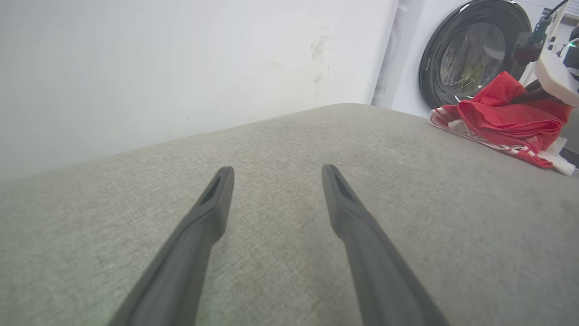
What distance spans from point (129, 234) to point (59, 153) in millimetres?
313

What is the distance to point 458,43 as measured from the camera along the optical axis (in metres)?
0.777

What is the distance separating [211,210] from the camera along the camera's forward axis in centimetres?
7.9

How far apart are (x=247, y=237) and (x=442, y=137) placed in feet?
1.066

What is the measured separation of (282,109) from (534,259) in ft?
1.869

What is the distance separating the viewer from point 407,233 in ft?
0.487

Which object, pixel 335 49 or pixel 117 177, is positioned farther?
pixel 335 49

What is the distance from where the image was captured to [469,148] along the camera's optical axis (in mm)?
293

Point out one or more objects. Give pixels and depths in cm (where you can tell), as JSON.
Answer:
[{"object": "washing machine door", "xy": [473, 50], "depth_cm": 78.3}, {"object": "red garment", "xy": [502, 118]}, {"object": "grey fabric-covered table", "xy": [289, 136]}, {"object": "scuffed white wall", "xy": [180, 67], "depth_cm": 39.0}]

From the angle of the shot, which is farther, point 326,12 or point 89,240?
point 326,12

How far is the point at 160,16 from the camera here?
335 millimetres

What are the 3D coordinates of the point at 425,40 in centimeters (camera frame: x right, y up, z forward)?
(50.9, 45.7, 79.9)

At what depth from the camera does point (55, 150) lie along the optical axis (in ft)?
1.006

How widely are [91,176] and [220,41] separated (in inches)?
13.77

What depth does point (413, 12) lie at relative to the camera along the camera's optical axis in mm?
764

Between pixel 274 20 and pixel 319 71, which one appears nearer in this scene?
pixel 274 20

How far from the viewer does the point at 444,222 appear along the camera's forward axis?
0.160 metres

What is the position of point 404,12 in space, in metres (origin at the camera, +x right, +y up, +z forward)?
(0.425, 0.556, 0.785)
